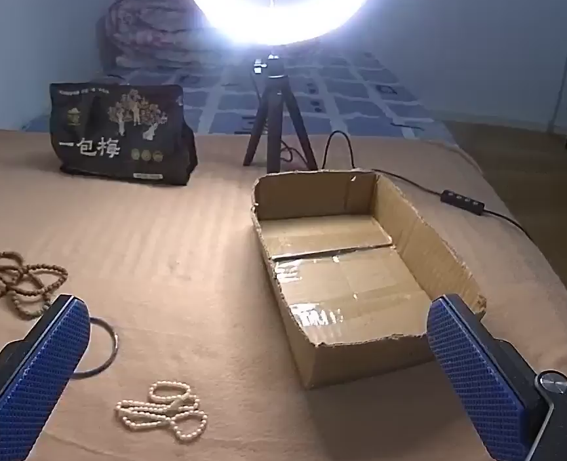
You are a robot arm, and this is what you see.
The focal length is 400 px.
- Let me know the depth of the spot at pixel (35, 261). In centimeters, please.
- Around 41.0 centimeters.
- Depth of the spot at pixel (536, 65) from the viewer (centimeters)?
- Around 163.5 centimeters.
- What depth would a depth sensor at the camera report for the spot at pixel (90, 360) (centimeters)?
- Around 31.9 centimeters.
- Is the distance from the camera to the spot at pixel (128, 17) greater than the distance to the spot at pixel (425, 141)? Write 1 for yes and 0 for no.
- 1
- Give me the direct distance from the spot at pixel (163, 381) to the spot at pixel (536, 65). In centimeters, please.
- Around 213.5 centimeters.
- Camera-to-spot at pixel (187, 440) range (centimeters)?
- Around 27.3 centimeters.
